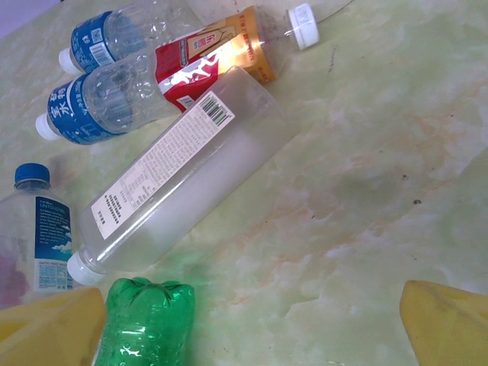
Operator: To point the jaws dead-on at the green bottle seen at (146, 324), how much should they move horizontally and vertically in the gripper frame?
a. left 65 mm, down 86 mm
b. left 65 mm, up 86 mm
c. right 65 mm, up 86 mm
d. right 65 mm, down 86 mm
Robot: a.
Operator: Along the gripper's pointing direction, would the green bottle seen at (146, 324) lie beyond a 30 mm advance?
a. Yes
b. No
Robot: a.
